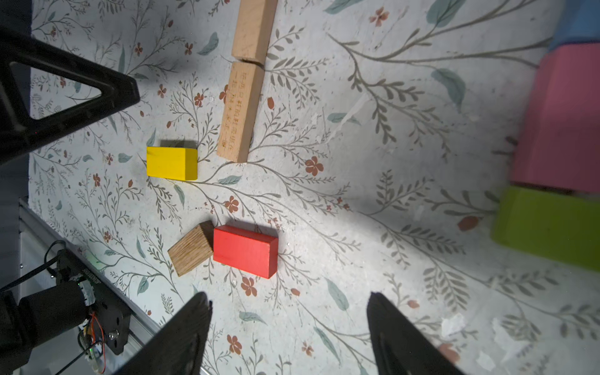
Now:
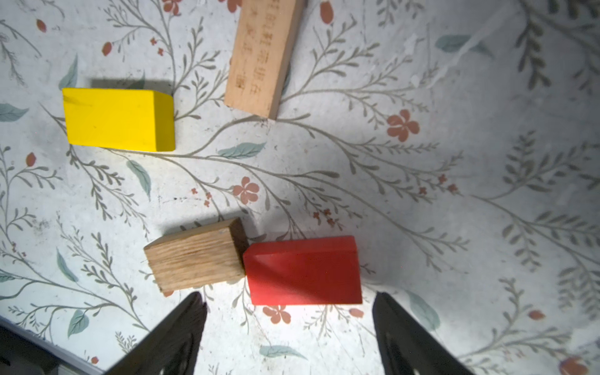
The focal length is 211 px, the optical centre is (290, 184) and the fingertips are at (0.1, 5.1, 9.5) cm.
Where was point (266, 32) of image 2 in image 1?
[235, 118]
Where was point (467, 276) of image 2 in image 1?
[363, 270]
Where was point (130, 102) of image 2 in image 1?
[175, 154]
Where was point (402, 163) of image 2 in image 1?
[315, 189]
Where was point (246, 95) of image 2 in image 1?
[226, 150]
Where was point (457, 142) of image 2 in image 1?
[345, 177]
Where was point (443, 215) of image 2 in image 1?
[343, 225]
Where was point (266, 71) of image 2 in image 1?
[235, 138]
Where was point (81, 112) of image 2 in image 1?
[153, 159]
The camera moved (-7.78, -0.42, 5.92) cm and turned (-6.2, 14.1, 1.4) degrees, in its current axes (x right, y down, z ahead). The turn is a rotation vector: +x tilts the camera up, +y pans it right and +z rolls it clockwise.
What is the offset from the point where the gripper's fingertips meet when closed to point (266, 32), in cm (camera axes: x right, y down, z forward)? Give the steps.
Same point in image 1: (235, 118)
Lens distortion: small
Without the rotation = (235, 118) rotated by (6.2, -14.1, -1.4) degrees = (168, 85)
Shift in x = 168 − 266 = -98 px
Pixels from centre = 168 − 290 = -122 px
Depth = (focal length × move right − pixels from centre × move ahead) / shift = (211 × (-7.78) − (-122) × 5.92) / (-98) = (-1641.58 − (-722.24)) / (-98) = -919.34 / (-98) = 9.4 cm
Right of the camera ≈ -1.1 cm
Down from the camera ≈ -6.3 cm
From the fingertips = (right, down, depth) − fingertips = (-1.1, -6.3, 9.4) − (0.1, 5.1, 9.5) = (-1.2, -11.4, -0.1) cm
Between the fingers? no
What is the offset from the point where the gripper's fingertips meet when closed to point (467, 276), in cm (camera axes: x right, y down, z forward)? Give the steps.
Same point in image 1: (363, 270)
Lens distortion: small
Without the rotation = (363, 270) rotated by (6.2, -14.1, -1.4) degrees = (308, 240)
Shift in x = 308 − 467 = -159 px
Pixels from centre = 308 − 290 = 18 px
Depth = (focal length × move right − pixels from centre × move ahead) / shift = (211 × (-7.78) − 18 × 5.92) / (-159) = (-1641.58 − 106.56) / (-159) = -1748.14 / (-159) = 11.0 cm
Right of the camera ≈ 9.3 cm
Down from the camera ≈ 4.5 cm
From the fingertips = (right, down, depth) − fingertips = (9.3, 4.5, 11.0) − (0.1, 5.1, 9.5) = (9.2, -0.6, 1.5) cm
Between the fingers? no
